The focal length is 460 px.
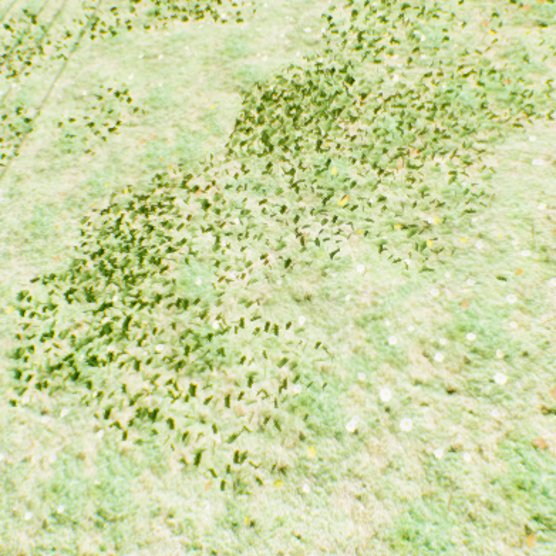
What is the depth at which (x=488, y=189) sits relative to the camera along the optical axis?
14.1ft

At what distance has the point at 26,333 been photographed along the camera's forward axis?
5535 mm

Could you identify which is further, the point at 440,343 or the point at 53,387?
the point at 53,387

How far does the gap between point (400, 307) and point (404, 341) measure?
1.06 feet

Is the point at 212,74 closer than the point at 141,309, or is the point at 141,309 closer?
the point at 141,309

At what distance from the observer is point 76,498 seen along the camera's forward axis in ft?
14.7

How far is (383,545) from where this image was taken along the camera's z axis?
11.2ft

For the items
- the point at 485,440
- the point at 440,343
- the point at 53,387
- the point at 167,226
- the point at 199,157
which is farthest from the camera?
the point at 199,157

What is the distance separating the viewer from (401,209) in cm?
457

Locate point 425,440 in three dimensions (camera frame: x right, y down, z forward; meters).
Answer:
(1.18, 1.26, 3.59)

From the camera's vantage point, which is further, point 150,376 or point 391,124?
point 391,124

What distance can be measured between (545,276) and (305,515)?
280 cm

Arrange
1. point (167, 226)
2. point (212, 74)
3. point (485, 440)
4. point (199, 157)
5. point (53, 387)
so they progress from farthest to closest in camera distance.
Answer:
1. point (212, 74)
2. point (199, 157)
3. point (167, 226)
4. point (53, 387)
5. point (485, 440)

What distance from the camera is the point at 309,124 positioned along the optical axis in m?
5.58

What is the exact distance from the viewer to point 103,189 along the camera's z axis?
636 cm

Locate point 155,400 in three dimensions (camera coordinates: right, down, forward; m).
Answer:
(-1.13, 1.14, 4.63)

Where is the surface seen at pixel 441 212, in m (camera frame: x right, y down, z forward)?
(1.66, -0.67, 4.39)

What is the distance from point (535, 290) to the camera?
3.74 meters

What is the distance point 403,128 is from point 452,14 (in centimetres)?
201

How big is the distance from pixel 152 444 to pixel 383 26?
583 centimetres

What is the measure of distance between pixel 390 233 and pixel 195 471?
2.79 meters

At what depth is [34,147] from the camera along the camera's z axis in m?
7.41

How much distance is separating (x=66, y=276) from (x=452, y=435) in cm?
464
